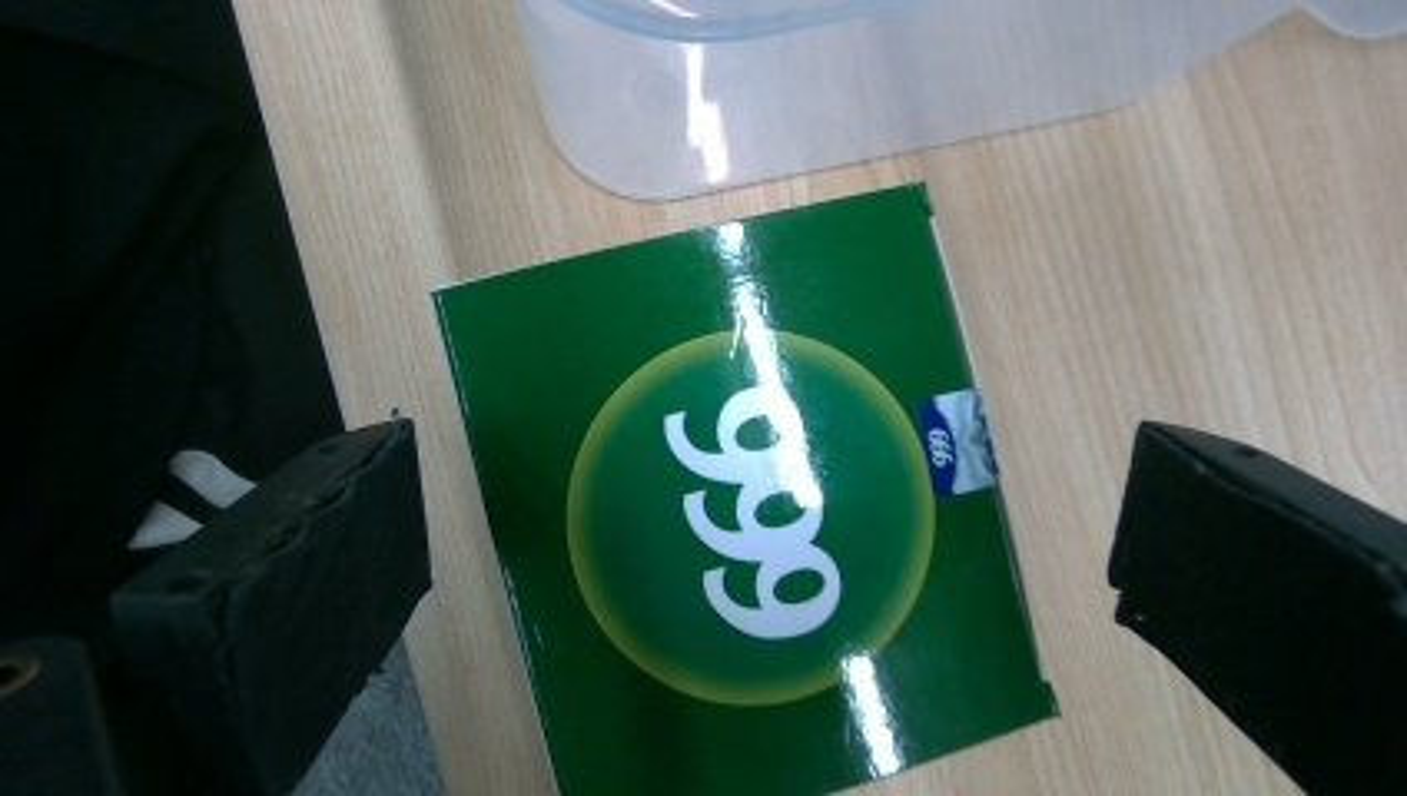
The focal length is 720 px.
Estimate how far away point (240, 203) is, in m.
0.24
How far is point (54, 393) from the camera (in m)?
0.23
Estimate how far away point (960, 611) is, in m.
0.11
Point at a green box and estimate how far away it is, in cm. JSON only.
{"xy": [725, 419], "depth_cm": 10.5}
